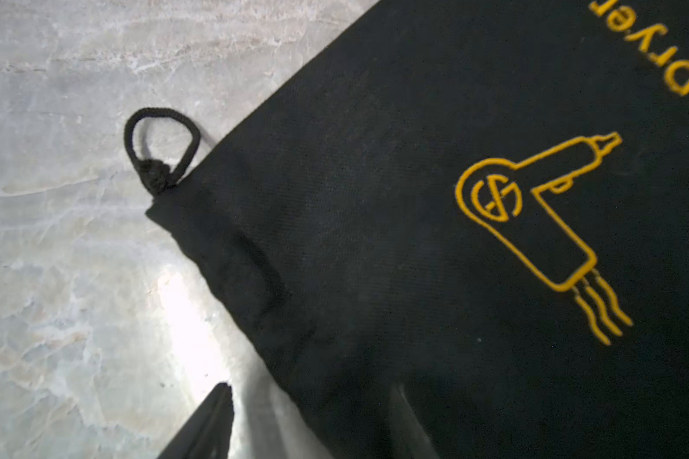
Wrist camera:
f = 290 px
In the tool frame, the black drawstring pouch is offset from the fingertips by 5.3 centimeters right, 4.2 centimeters up and 3.4 centimeters forward.
